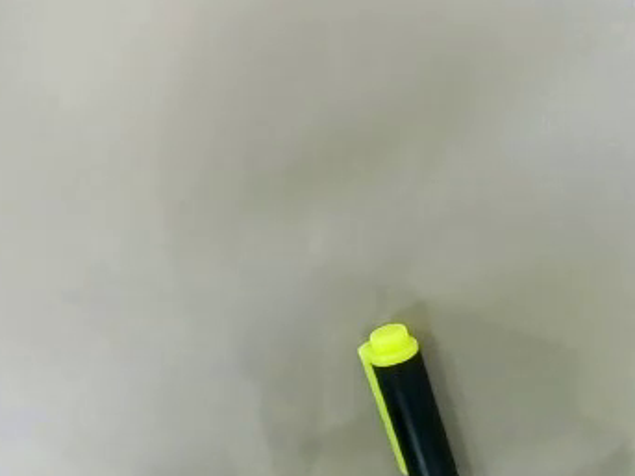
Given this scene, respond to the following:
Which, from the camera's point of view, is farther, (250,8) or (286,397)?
(286,397)

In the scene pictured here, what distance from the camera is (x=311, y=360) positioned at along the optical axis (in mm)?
148

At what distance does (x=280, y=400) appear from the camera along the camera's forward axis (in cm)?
15.3

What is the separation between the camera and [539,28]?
0.388 feet

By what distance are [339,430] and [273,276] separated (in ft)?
0.13

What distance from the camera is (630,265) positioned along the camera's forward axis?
12.6 cm

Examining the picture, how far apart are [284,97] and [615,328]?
0.08m

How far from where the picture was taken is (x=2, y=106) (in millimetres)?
150

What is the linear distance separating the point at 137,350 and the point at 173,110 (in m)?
0.06

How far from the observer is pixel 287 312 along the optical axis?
0.480ft

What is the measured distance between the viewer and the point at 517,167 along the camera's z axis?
4.97 inches

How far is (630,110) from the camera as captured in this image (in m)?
0.12

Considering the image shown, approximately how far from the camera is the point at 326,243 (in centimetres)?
14.0

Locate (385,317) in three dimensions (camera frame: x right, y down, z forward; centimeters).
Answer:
(1.4, 1.7, 14.1)

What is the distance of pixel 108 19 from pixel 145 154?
0.102 feet

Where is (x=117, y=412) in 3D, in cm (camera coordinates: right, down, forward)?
(-5.3, 4.4, 16.6)

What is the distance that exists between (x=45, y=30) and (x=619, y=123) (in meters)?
0.13

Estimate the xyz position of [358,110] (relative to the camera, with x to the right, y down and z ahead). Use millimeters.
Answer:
(8, -25, 131)

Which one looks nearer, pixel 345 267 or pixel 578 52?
pixel 578 52

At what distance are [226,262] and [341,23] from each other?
0.06 m

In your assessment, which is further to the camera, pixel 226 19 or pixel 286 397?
pixel 286 397
